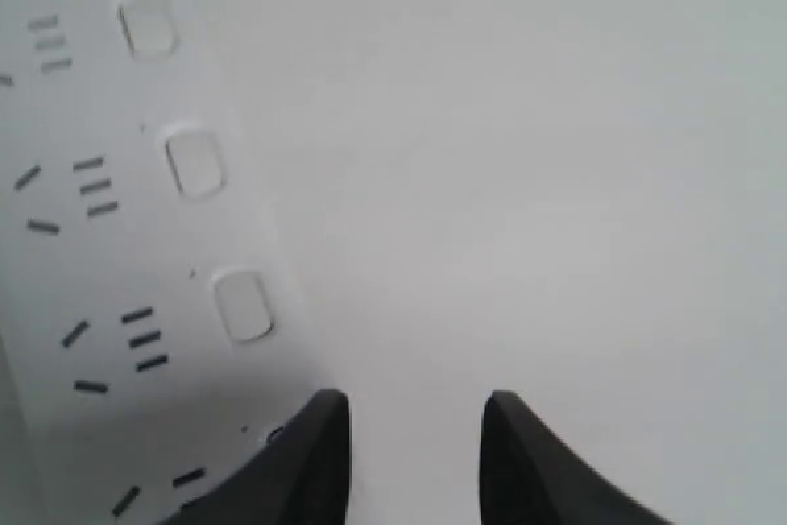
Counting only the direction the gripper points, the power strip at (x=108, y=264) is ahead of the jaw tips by 57 mm.
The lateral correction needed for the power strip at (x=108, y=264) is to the left.
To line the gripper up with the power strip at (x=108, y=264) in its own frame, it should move 77 mm left and 22 mm up.
